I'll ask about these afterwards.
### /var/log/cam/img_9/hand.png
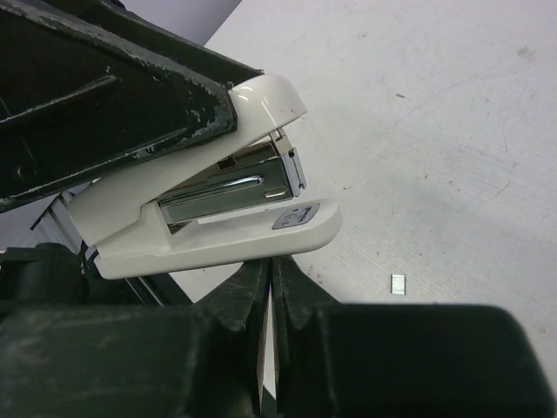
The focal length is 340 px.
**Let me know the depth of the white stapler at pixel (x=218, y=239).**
12.3 centimeters

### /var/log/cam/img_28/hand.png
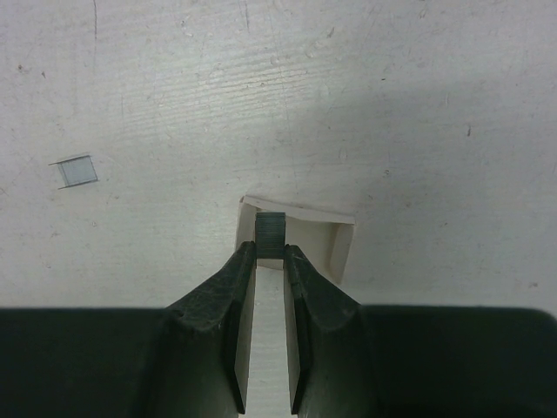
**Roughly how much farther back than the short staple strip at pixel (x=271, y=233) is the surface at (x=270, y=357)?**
3.9 centimeters

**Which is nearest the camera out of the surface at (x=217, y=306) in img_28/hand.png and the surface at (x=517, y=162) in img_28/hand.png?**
the surface at (x=217, y=306) in img_28/hand.png

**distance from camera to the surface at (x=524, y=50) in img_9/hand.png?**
36.0 centimeters

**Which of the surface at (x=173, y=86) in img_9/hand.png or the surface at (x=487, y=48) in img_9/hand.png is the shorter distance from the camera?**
the surface at (x=173, y=86) in img_9/hand.png

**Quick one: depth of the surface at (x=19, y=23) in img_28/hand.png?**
15.3 centimeters

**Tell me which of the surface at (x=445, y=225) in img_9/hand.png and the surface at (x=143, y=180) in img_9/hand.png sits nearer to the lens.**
the surface at (x=143, y=180) in img_9/hand.png

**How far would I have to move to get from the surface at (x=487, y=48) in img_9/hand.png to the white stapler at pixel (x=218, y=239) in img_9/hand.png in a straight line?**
41.0 centimeters

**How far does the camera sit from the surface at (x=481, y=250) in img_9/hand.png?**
30.2 centimeters

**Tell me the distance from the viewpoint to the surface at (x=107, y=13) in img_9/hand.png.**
13.1 centimeters

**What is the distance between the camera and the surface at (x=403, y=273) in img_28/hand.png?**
16.5 centimeters

